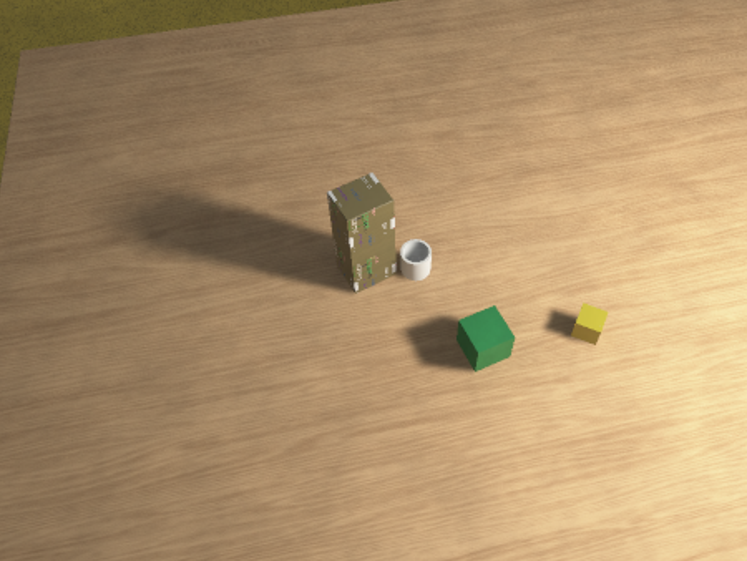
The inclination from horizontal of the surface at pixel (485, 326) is 0°.
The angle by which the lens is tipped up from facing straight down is 34°.
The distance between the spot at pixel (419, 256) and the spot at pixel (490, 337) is 160 mm.
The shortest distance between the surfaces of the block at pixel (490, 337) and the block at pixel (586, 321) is 78 mm.
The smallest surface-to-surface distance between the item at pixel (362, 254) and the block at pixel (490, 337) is 116 mm.
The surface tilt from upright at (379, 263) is 0°.
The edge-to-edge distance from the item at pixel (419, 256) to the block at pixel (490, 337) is 92 mm.
